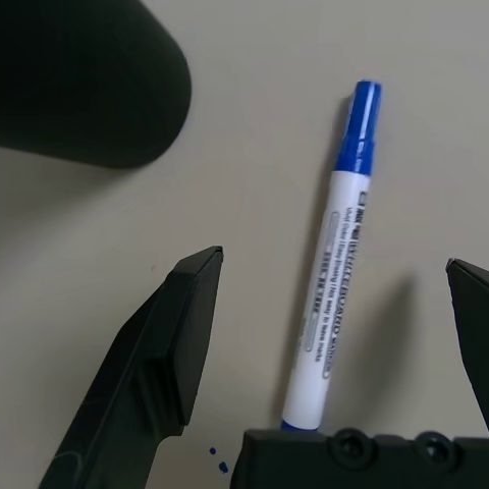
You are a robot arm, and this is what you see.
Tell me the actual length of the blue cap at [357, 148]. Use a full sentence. Physically, the blue cap at [357, 148] is about 3.5 cm in length.
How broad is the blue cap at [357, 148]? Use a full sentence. The real width of the blue cap at [357, 148] is roughly 1.1 cm.
